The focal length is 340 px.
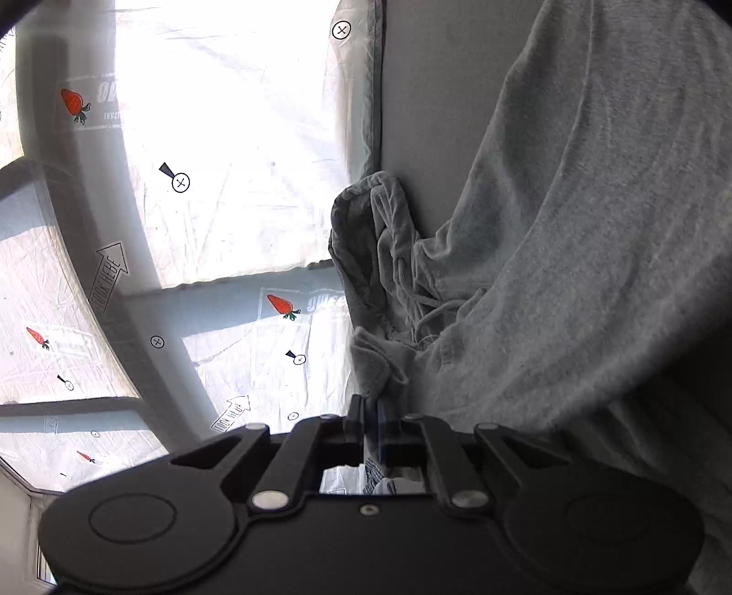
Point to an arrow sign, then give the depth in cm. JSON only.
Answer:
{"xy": [109, 270], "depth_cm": 41.6}

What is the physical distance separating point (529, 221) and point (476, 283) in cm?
6.9

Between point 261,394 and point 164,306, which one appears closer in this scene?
point 164,306

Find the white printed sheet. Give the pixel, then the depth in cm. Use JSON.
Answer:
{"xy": [238, 114], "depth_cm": 35.7}

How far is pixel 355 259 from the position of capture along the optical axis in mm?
495

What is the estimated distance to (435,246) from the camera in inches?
10.74

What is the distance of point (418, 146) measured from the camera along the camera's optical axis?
30.9 cm

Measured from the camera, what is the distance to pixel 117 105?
0.919 ft

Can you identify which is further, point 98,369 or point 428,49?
point 98,369

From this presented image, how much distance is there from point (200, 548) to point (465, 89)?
0.916 feet

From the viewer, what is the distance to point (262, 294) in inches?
21.08

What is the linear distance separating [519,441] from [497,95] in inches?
7.95

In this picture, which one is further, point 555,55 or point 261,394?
point 261,394

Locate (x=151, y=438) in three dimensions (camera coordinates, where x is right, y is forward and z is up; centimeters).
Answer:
(-56.5, 69.3, -30.4)

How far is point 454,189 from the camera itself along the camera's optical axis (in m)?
0.26

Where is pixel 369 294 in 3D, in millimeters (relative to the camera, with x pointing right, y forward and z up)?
(-7, 501, 36)

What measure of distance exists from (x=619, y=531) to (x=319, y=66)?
511 mm

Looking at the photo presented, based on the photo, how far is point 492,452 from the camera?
0.07m

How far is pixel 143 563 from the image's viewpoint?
3.3cm
